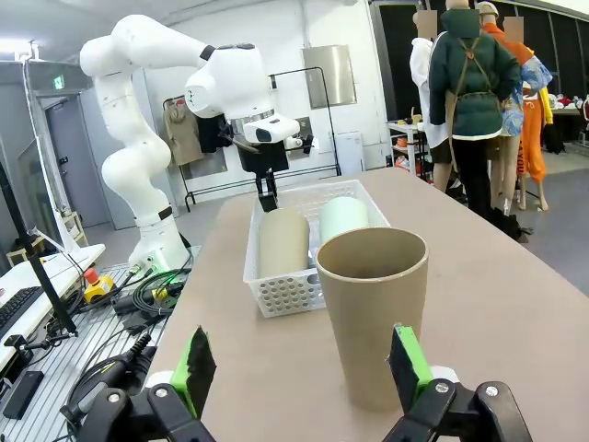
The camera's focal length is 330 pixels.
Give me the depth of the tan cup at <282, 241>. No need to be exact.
0.5 meters
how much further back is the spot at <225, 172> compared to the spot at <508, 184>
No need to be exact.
2.1 meters
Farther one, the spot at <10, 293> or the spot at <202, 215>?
The spot at <202, 215>
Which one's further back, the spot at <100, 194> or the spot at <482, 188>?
The spot at <100, 194>
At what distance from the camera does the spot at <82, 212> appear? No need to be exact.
4.2 meters
